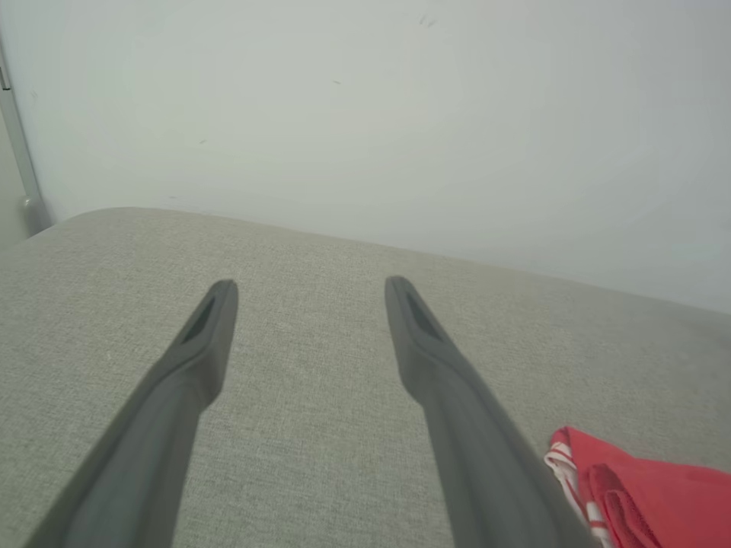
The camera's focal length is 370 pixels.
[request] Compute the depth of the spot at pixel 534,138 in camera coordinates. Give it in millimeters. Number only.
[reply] 563
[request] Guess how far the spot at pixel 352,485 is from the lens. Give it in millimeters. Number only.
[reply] 206
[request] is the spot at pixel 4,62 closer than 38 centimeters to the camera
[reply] No
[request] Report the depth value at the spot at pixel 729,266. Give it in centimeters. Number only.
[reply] 65.1
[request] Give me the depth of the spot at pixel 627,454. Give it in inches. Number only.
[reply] 9.8
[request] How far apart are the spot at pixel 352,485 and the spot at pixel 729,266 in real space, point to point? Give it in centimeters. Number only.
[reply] 76.6
